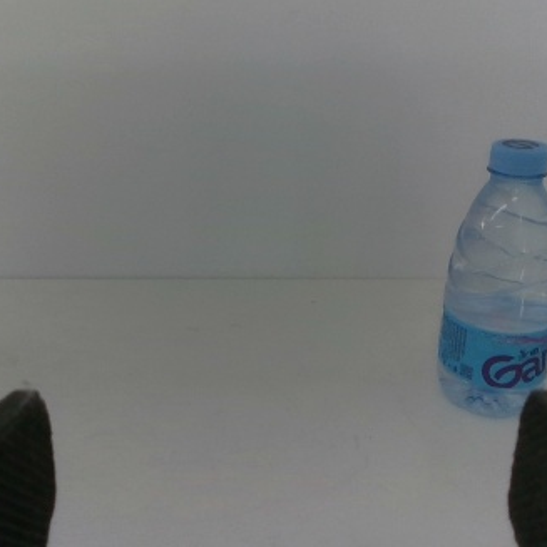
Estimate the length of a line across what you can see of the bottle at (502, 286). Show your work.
Actual span: about 16.6 cm
Edges: (486, 415), (521, 140)
Span in the image = sqrt((521 - 486)^2 + (415 - 140)^2) = 277 px
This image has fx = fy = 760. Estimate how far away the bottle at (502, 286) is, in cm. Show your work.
Distance = focal length * actual span / span in the image = 760 * 16.6 / 277 = 45.5 cm
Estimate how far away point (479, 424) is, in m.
0.46
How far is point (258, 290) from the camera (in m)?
0.64
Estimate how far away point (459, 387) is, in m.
0.47
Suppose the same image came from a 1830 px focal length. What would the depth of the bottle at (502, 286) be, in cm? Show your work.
Distance = focal length * actual span / span in the image = 1830 * 16.6 / 277 = 109.7 cm
